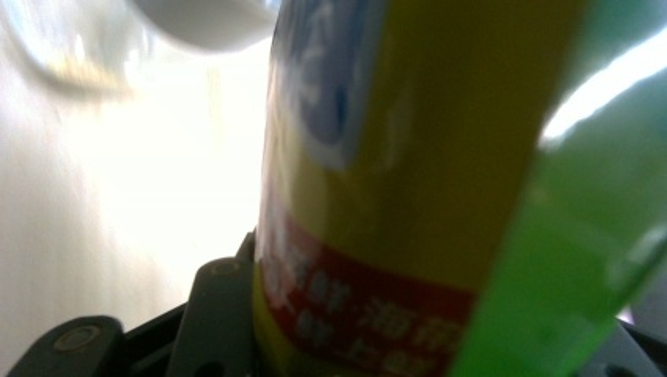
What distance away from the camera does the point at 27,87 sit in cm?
13.3

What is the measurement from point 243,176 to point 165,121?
0.201 ft

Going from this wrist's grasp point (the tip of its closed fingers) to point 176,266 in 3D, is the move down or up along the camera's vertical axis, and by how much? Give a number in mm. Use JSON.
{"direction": "down", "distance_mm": 32}

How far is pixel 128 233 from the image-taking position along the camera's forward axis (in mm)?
159

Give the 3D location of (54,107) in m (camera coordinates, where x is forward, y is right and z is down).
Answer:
(0.140, -0.115, -0.034)

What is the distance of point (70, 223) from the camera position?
0.138 m

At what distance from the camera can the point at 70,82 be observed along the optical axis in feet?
0.482

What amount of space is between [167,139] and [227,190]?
4.8cm

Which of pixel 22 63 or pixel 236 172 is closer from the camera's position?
pixel 22 63

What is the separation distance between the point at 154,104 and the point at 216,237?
0.082m

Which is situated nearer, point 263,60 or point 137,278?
point 137,278

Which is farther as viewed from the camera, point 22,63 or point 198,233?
point 198,233

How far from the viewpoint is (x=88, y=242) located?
0.470 feet

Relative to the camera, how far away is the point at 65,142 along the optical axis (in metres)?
0.142

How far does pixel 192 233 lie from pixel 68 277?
0.062 metres

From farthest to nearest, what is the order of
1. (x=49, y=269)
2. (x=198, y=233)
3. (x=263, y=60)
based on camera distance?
(x=263, y=60) > (x=198, y=233) > (x=49, y=269)

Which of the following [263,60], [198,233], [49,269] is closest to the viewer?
[49,269]

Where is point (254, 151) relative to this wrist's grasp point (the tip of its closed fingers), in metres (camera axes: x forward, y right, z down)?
(0.133, -0.065, -0.036)

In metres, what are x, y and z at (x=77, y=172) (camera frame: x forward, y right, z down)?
(0.144, -0.108, -0.008)

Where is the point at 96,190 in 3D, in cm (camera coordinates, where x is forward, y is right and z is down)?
(15.0, -10.4, 0.1)

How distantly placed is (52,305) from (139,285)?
35 mm

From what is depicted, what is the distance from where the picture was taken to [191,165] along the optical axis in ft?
0.646

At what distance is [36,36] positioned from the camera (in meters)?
0.139

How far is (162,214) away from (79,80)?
0.071 meters

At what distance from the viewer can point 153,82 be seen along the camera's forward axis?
7.25 inches

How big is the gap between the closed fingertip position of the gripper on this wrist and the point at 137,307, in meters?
0.118
